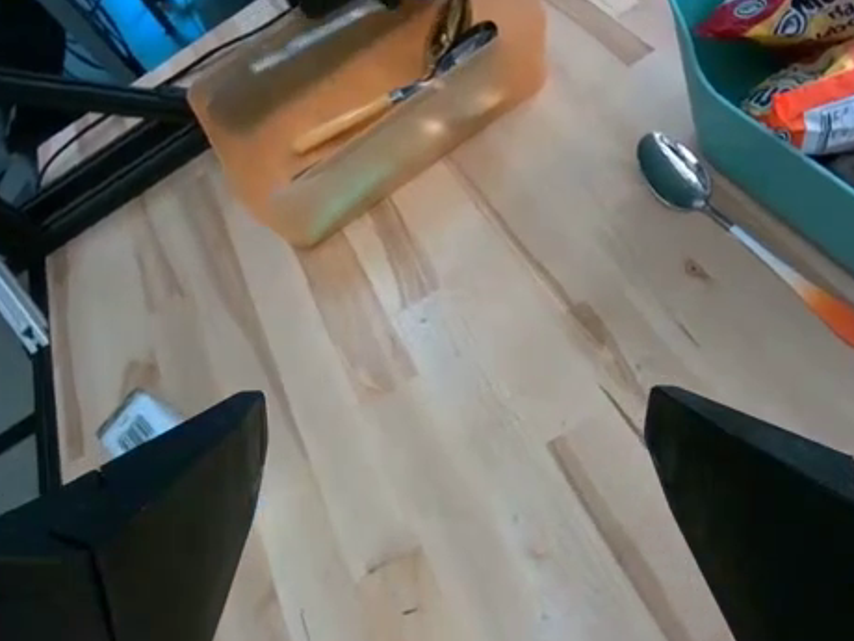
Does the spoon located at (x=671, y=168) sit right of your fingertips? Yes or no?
yes
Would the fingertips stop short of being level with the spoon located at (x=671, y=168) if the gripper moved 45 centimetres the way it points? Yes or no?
no
